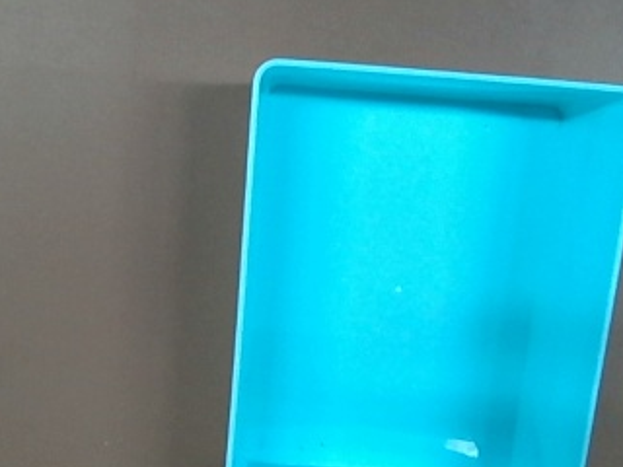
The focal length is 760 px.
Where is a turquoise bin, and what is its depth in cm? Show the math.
Location: (435, 215)
Opposite edges: (241, 298), (608, 326)
Size in pixels = sqrt((608 - 241)^2 + (326 - 298)^2) = 368 px
Real size: about 25.8 cm
Depth = focal length * real size / size in pixels = 760 * 25.8 / 368 = 53.3 cm
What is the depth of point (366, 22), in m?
0.545
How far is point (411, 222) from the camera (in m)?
0.573
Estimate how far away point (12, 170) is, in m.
0.565
